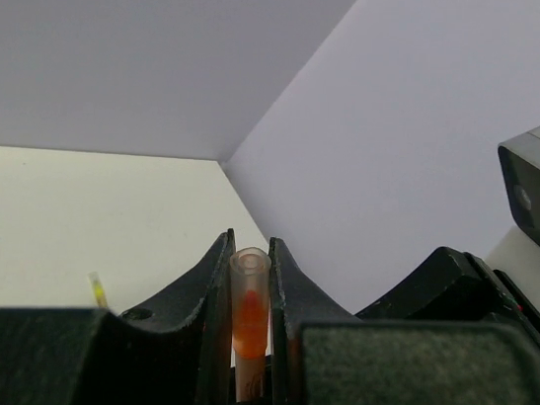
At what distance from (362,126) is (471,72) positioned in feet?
0.705

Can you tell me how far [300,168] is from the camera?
88.4 cm

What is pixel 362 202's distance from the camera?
0.792 meters

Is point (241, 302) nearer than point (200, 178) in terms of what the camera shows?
Yes

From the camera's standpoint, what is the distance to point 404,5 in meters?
0.723

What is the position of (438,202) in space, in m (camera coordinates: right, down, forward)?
(0.307, -0.001, 0.699)

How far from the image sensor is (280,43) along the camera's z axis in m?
0.771

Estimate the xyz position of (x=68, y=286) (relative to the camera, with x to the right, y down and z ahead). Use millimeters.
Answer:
(-279, 117, 533)

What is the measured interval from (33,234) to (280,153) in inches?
21.33

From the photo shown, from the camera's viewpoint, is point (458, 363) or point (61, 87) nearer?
point (458, 363)

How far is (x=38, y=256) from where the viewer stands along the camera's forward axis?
0.536 meters

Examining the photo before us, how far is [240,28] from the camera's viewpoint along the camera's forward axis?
685mm

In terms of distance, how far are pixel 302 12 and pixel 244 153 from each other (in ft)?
1.223

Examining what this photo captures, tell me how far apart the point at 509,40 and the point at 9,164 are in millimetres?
827

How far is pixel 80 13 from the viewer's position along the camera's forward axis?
1.693ft

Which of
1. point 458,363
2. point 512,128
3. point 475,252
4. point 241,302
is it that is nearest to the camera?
point 458,363

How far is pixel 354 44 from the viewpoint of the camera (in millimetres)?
790
